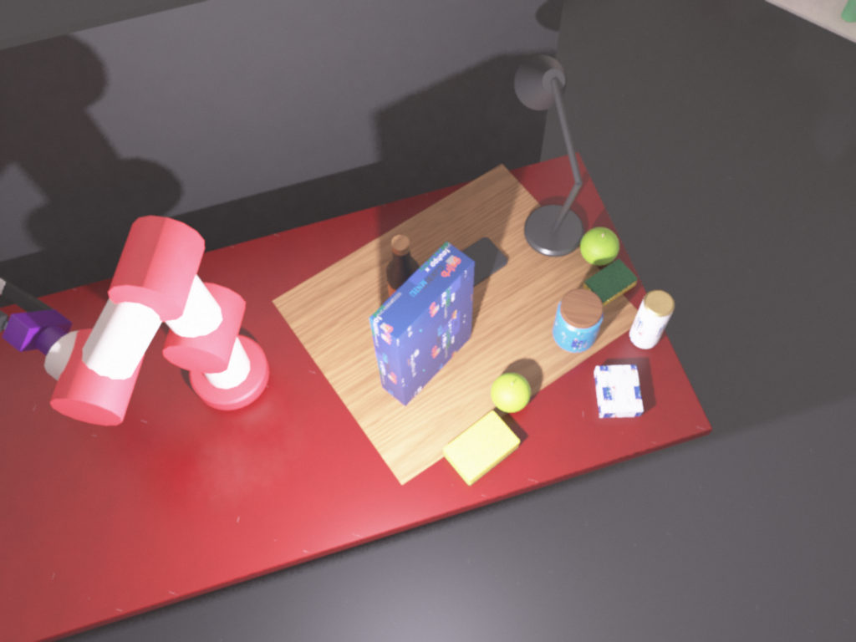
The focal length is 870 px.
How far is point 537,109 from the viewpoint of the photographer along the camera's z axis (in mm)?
1577

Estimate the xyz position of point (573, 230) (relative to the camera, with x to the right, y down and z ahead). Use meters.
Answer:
(0.283, -0.176, 1.691)

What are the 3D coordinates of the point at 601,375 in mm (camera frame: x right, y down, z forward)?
(307, 97, 1542)

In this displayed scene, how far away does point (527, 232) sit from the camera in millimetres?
1691

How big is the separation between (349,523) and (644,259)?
1.28 metres

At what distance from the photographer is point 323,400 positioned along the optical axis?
1.56 meters

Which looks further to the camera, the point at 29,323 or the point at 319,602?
the point at 319,602

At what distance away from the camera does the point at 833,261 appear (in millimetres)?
2368

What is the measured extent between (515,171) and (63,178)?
2.906 feet

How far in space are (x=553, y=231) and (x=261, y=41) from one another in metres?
0.64

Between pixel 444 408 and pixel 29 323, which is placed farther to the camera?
pixel 444 408

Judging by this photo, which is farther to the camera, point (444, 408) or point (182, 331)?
point (444, 408)

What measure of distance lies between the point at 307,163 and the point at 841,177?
1.57m

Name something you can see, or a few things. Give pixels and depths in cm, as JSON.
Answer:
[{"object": "box", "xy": [424, 323], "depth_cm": 135.7}, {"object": "can", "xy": [651, 318], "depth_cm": 149.0}]

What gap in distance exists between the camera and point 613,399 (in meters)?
1.52

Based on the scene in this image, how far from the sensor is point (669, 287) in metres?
2.34

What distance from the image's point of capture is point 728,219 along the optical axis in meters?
2.44

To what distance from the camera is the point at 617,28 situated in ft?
9.08
